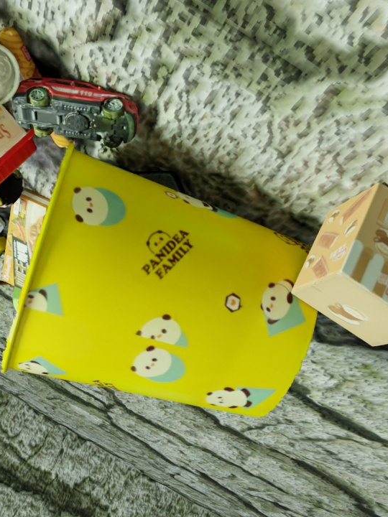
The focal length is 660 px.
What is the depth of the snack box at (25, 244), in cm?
92.7
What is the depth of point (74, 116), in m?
0.603
